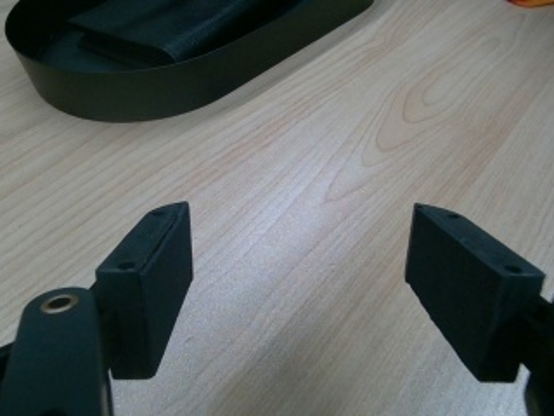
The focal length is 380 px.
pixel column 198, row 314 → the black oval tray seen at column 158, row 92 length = 12.1 cm.
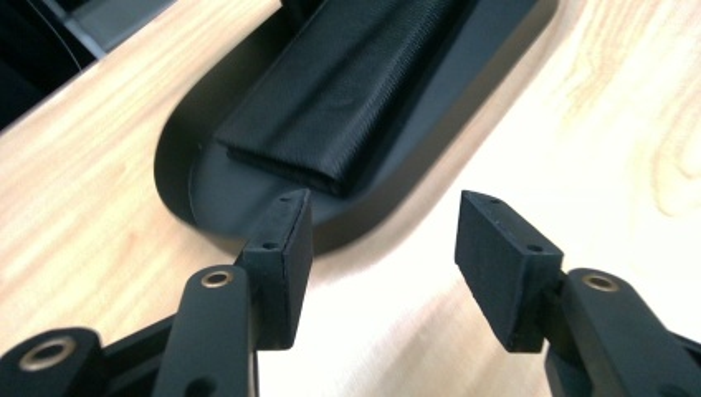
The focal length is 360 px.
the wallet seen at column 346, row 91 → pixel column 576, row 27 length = 14.1 cm.
